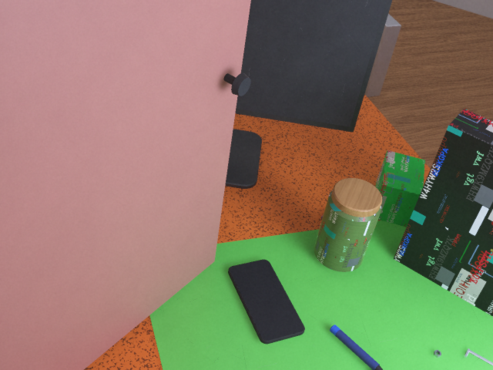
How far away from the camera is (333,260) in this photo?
101.7 centimetres

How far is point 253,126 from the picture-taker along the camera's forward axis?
4.310ft

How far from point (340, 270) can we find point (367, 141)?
388 millimetres

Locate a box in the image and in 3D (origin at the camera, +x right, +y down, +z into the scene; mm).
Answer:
(400, 186), at (265, 3, 1095)

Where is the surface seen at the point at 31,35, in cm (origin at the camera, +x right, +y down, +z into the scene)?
(-16.9, -11.8, 49.9)

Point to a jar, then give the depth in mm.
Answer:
[347,224], 962 mm

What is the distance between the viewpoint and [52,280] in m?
0.685

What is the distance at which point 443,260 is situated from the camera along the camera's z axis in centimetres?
101.1

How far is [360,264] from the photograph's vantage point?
104.6cm

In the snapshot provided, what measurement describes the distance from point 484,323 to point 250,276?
374mm

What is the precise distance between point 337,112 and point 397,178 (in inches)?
6.17

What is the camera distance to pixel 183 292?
37.97 inches

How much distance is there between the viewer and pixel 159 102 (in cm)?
68.0

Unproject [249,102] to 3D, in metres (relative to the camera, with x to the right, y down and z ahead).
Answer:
(0.006, -0.147, 1.133)

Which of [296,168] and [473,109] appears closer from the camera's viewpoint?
[296,168]

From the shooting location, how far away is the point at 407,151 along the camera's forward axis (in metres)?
1.315

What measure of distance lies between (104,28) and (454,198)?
601 mm

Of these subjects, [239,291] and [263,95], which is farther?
[263,95]
